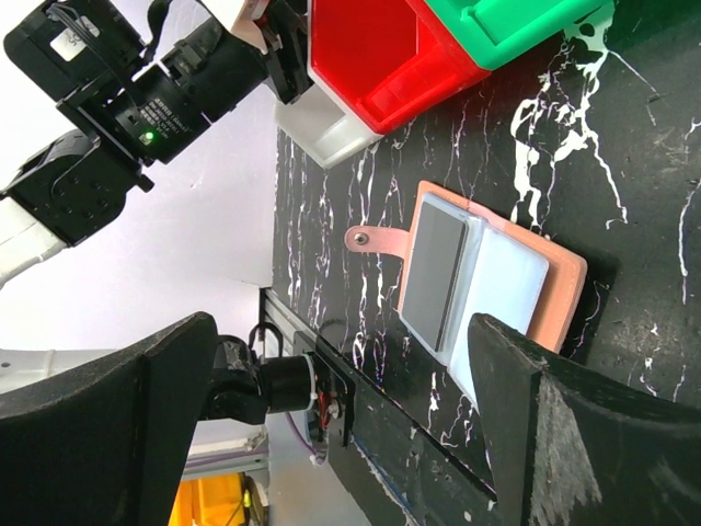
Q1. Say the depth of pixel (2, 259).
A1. It's about 349 millimeters away.

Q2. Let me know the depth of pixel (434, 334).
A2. Looks like 300 millimeters.

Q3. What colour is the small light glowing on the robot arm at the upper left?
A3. The small light is green.

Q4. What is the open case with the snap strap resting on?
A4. It is resting on a black tabletop with white marble-like streaks.

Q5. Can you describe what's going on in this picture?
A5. A camera close to a pair of dark gripper fingers looks over a black table with white marble-like veins. An open wallet-like case with a snap strap lies on the table, with some plastic bins beyond it. Another robot arm reaches in from the upper left, against a pale background.

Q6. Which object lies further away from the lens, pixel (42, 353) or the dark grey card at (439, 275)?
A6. Pixel (42, 353) sits farther back.

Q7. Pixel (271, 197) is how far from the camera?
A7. I'd say 810 millimeters.

